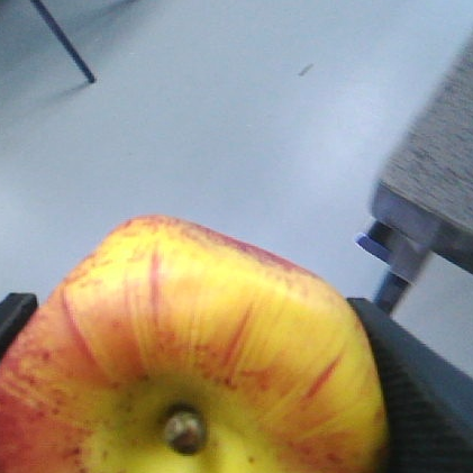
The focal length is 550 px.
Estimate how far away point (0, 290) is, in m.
1.18
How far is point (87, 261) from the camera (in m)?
0.10
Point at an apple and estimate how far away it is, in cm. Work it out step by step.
Pixel: (188, 357)
Edges: (8, 349), (370, 349)
Apparent size = 370 - 8 = 362 px
True size: about 6.2 cm
Distance from the camera = focal length * true size / apparent size = 550 * 6.2 / 362 = 9.4 cm
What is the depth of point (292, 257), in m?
1.12
